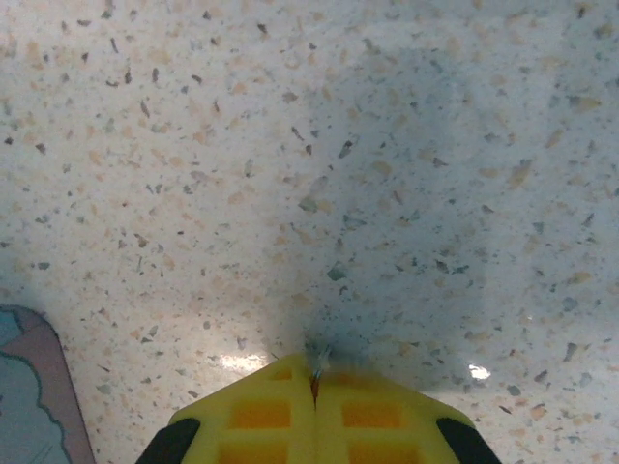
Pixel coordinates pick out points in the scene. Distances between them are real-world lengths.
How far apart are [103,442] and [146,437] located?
16 millimetres

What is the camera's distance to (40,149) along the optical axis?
0.090 metres

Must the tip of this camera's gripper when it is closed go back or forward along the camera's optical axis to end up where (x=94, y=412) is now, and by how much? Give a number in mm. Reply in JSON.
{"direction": "forward", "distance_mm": 19}

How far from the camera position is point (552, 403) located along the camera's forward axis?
8.9cm

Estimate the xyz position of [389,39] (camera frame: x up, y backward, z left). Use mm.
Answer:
(38, -73, -15)

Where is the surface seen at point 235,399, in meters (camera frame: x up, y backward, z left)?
(-0.031, -0.070, 0.014)

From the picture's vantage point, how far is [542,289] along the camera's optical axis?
0.082 meters

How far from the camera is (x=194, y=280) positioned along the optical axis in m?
0.094

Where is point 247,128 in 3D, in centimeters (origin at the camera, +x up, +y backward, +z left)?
(2.3, -8.1, 1.4)

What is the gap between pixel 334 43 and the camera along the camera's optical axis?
0.074 m

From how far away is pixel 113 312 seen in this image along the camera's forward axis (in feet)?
0.330

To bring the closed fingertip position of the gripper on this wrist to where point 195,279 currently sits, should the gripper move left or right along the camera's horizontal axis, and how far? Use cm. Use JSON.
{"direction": "left", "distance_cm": 3.0}

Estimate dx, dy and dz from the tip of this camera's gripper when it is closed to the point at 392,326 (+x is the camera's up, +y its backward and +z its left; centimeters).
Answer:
(1.3, 0.3, -1.8)

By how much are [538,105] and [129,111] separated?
85 mm

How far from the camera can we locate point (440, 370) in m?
0.091

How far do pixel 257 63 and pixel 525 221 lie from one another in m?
0.064

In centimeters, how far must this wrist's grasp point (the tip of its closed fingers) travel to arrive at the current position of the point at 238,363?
2.1

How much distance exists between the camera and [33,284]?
102mm

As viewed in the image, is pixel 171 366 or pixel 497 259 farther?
pixel 171 366

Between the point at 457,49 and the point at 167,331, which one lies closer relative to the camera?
the point at 457,49

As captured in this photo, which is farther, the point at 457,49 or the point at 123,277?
the point at 123,277

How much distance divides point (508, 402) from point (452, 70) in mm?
77

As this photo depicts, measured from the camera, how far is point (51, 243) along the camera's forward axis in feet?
0.319

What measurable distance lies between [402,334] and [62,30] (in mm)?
102

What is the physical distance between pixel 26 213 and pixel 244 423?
77mm
